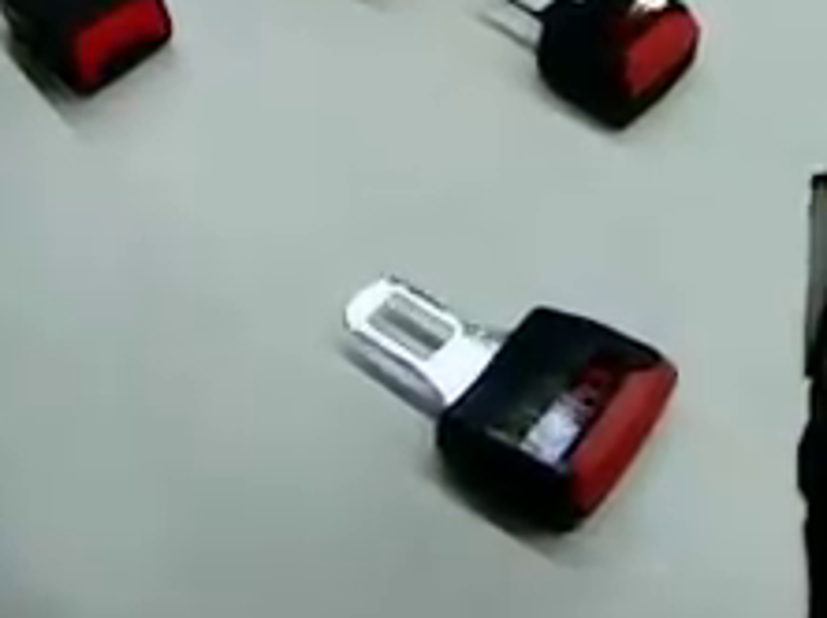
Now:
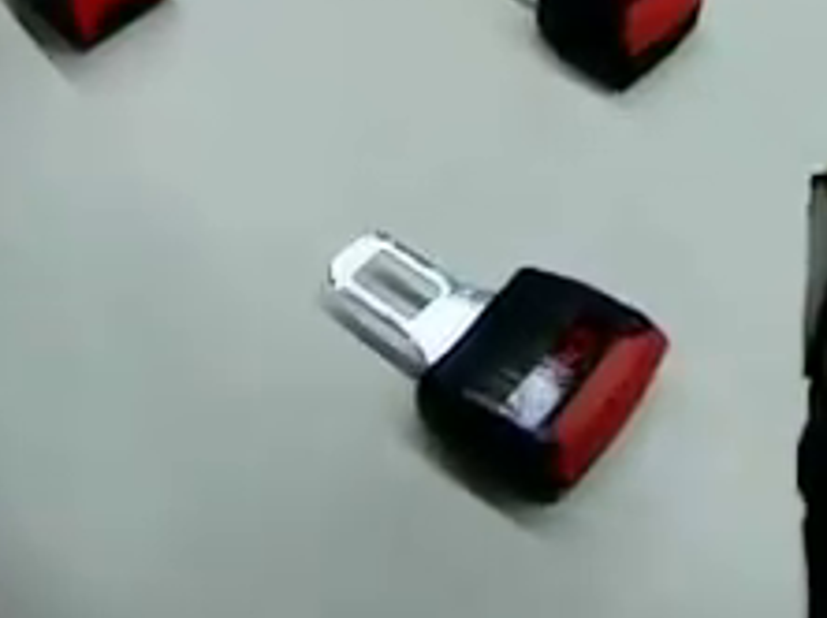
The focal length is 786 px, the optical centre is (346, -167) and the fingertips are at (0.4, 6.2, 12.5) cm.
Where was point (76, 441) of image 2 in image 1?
[89, 482]
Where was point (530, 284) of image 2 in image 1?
[544, 323]
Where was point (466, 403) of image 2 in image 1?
[487, 440]
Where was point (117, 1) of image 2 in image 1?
[118, 48]
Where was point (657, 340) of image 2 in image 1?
[667, 373]
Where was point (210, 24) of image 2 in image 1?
[211, 69]
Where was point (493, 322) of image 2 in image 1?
[509, 361]
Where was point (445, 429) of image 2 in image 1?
[465, 466]
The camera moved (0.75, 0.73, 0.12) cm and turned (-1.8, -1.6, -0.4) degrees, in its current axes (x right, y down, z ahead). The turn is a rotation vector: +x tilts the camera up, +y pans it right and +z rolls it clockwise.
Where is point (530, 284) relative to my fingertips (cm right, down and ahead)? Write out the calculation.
Same point in image 1: (544, 323)
Lens distortion: too large to triangulate
Depth by eye: about 16.0 cm
Right of the camera: about 4.4 cm
Down from the camera: about 10.7 cm
From the fingertips = (right, down, depth) - fingertips = (4.4, 10.7, 16.0) - (0.4, 6.2, 12.5) = (4.0, 4.5, 3.5) cm
Between the fingers? no
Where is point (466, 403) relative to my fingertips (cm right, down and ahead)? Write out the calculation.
Same point in image 1: (487, 440)
Lens distortion: too large to triangulate
Depth by eye: about 13.4 cm
Right of the camera: about 2.6 cm
Down from the camera: about 12.2 cm
From the fingertips = (right, down, depth) - fingertips = (2.6, 12.2, 13.4) - (0.4, 6.2, 12.5) = (2.2, 6.0, 0.9) cm
Between the fingers? no
